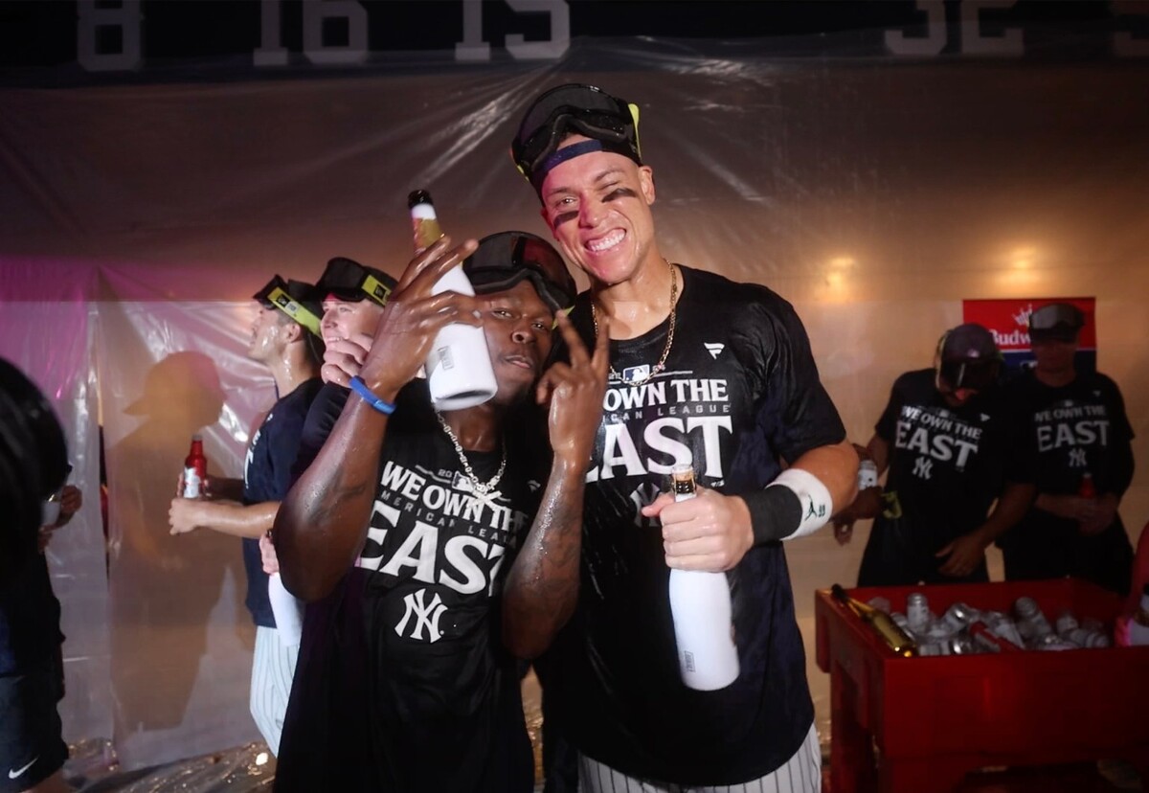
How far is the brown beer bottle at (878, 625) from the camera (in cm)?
223.0
